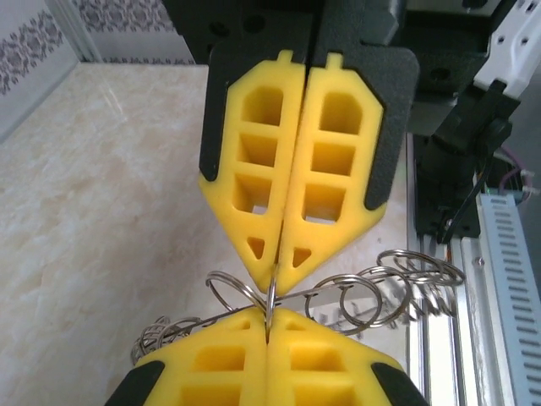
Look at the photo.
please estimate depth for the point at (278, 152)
3.5in
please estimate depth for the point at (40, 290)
16.3in
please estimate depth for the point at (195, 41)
4.4in
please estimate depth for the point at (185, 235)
17.3in
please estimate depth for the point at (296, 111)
3.4in
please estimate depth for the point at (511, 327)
12.9in
